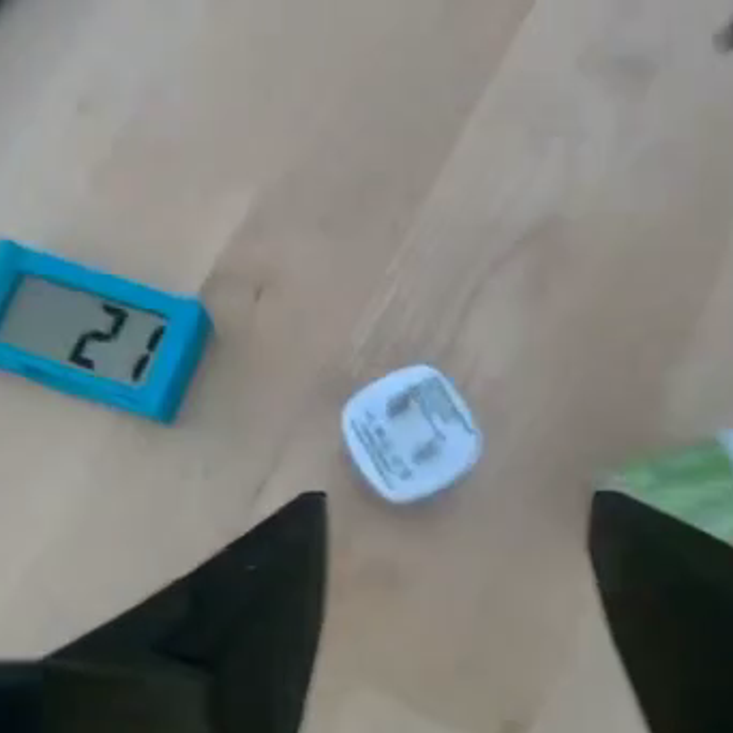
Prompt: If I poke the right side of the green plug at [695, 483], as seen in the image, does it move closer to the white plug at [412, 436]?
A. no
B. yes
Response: B

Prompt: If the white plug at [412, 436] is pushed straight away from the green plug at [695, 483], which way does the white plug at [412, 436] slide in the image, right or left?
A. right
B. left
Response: B

